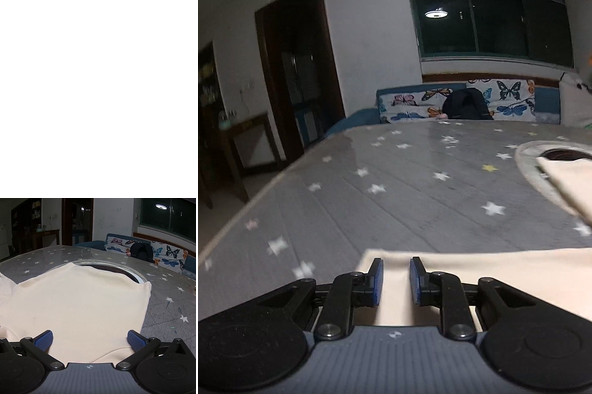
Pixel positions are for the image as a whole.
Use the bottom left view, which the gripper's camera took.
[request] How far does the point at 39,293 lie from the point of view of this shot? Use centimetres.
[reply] around 23.2 cm
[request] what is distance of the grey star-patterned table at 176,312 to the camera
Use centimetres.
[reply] around 21.4 cm
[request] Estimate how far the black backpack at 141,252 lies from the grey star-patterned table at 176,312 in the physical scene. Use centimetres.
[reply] around 131.9 cm
